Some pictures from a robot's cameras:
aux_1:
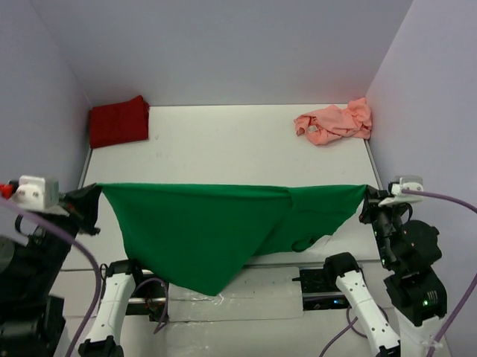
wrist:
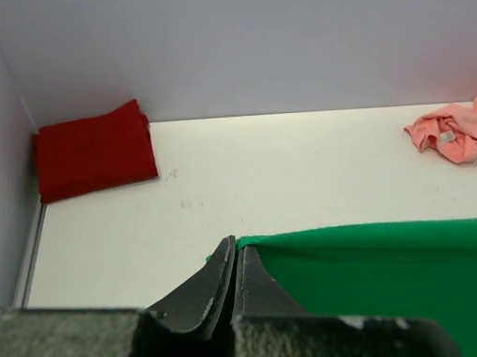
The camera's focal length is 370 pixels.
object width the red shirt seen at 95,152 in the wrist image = 23.4 cm.
